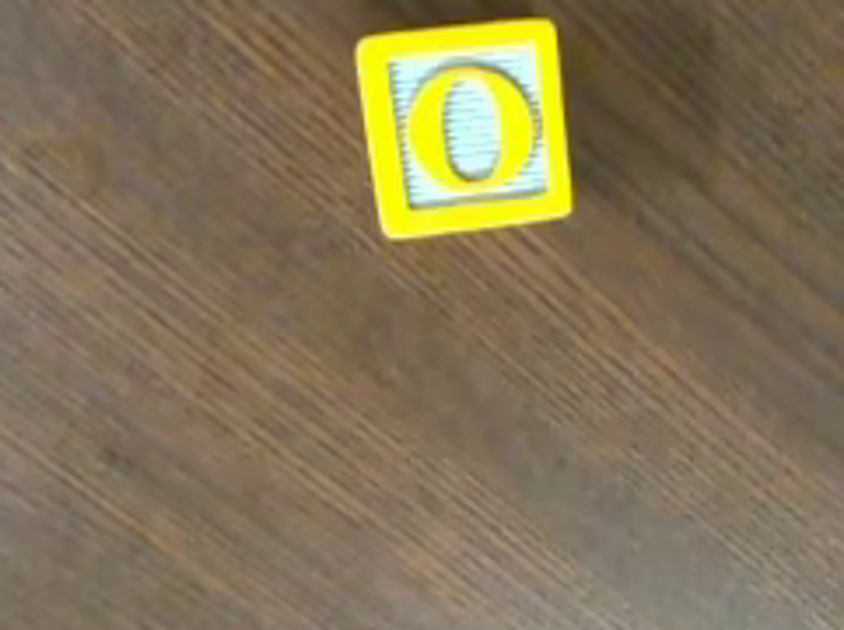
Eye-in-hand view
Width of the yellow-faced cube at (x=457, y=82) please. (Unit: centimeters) 3.0 cm
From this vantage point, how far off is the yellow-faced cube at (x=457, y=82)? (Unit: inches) 6.8 in
